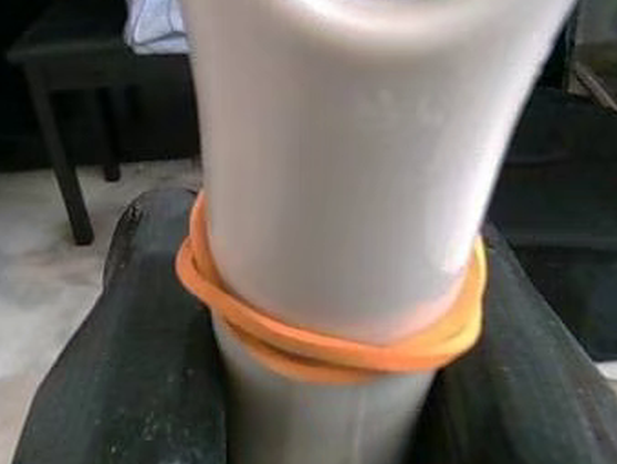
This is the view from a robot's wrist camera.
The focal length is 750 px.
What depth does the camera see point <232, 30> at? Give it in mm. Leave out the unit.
62
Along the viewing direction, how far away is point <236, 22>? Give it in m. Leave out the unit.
0.06
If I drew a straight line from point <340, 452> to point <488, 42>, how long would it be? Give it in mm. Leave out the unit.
38
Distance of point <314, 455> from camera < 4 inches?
yes
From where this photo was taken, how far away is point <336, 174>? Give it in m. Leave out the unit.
0.07
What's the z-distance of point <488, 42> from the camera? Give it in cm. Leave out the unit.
6
